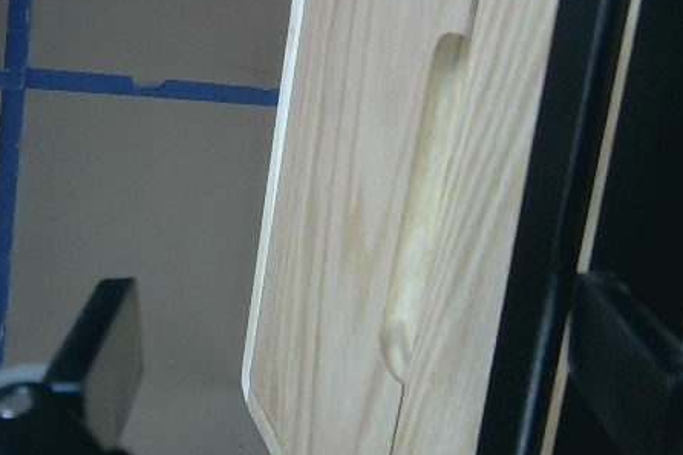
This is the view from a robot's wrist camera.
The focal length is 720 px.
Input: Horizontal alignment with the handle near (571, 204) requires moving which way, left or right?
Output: right
